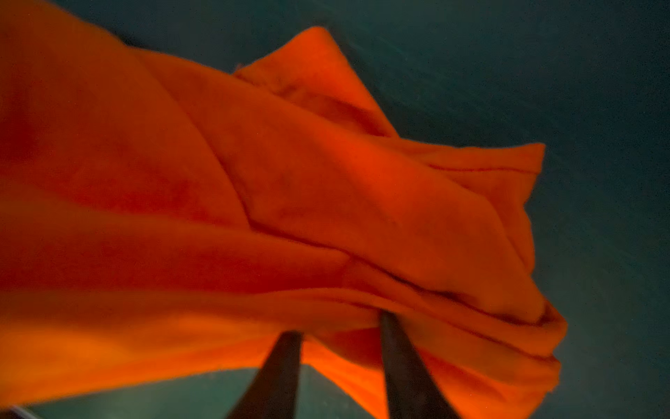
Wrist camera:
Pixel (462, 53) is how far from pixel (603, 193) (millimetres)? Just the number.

86

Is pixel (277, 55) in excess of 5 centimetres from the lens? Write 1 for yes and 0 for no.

1

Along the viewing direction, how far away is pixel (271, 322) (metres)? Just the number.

0.087

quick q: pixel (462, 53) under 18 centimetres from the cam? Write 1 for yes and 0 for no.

1

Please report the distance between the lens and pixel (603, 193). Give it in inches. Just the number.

4.1

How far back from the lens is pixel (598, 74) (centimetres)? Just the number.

9.7

